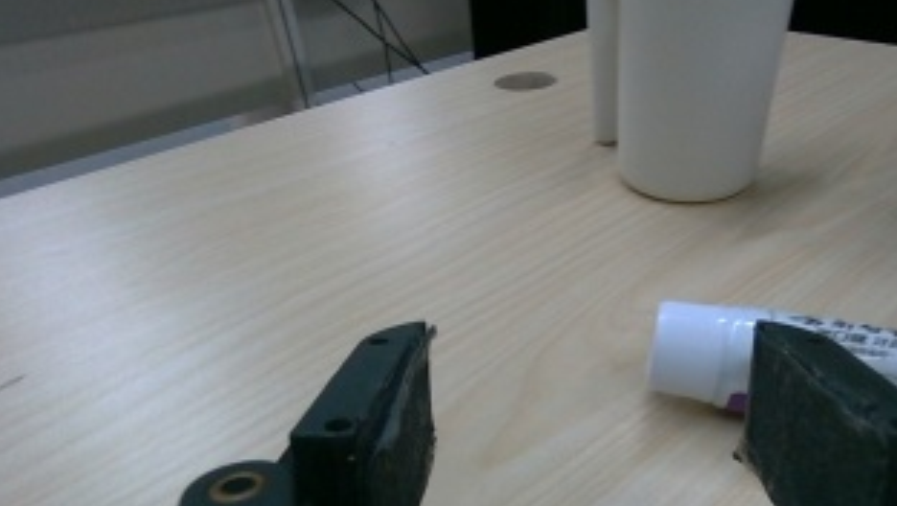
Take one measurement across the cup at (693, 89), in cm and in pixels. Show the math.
True span ≈ 6.7 cm
Endpoints: (619, 89), (771, 89)
Apparent span = 771 - 619 = 152 px
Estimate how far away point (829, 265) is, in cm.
25.1
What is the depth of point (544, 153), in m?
0.358
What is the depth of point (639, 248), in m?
0.269
